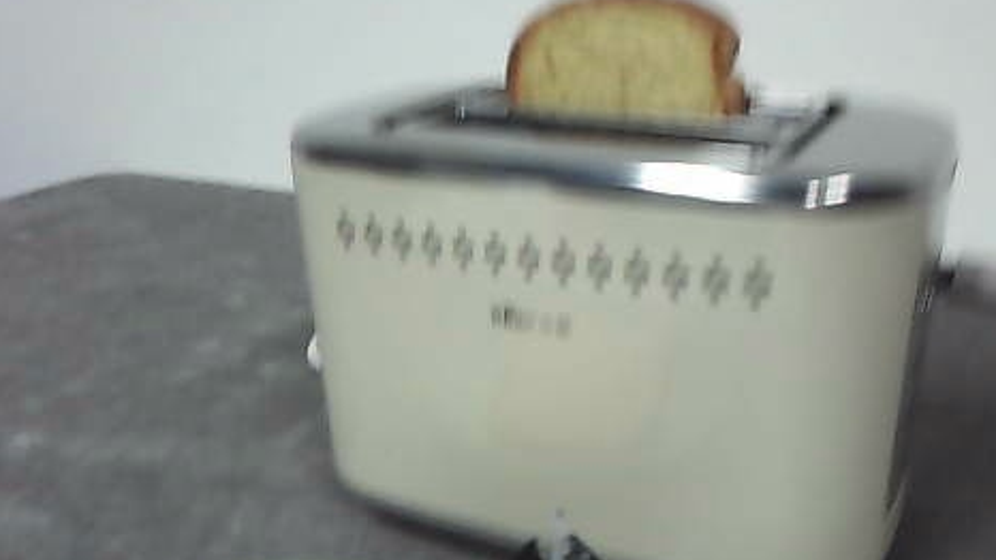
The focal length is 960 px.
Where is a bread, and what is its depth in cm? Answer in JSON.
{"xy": [620, 50], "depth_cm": 36.0}
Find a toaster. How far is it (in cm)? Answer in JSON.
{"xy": [640, 328], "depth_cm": 32.6}
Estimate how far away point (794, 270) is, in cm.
29.8
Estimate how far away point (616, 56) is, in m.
0.36
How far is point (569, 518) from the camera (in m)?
0.38
